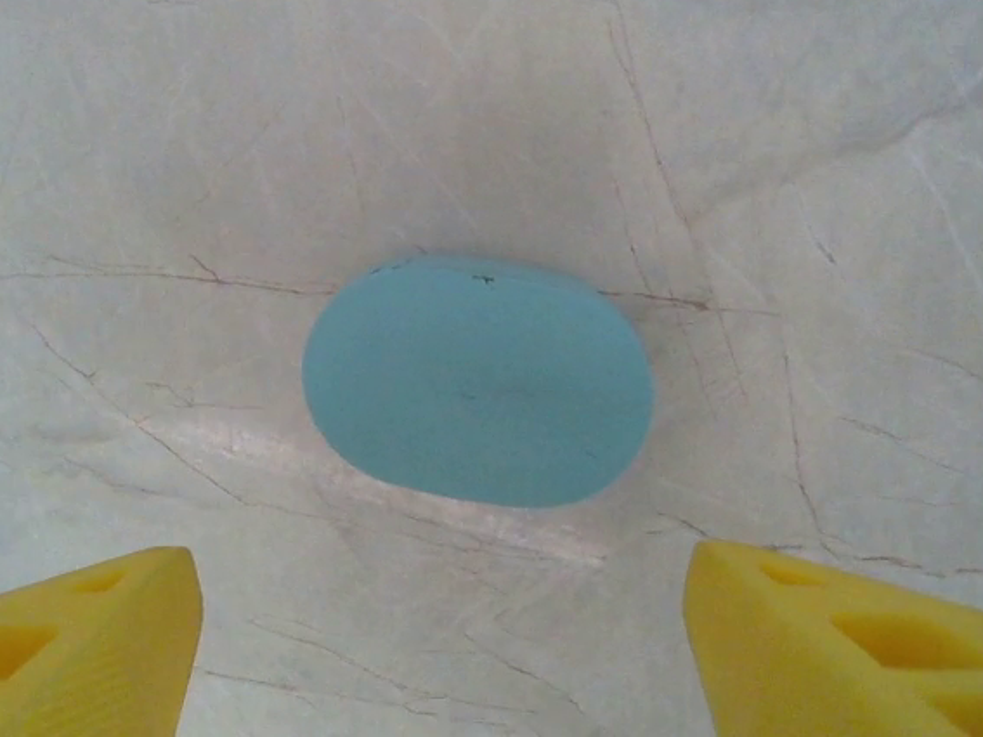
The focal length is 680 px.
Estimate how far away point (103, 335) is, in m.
0.148
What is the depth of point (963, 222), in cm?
11.9
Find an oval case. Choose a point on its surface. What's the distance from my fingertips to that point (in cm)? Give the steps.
Where the fingertips would meet: pixel (439, 580), depth ≈ 9.3 cm
Oval case: pixel (481, 382), depth ≈ 11.5 cm
Forward = object depth − fingertip depth = 11.5 − 9.3 = 2.2 cm
Right of the fingertips ≈ 0.7 cm
Down from the fingertips ≈ -2.5 cm
Distance = √(forward² + right² + down²) = √(2.2² + 0.7² + (-2.5)²) = 3.4 cm
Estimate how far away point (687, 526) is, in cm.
14.0
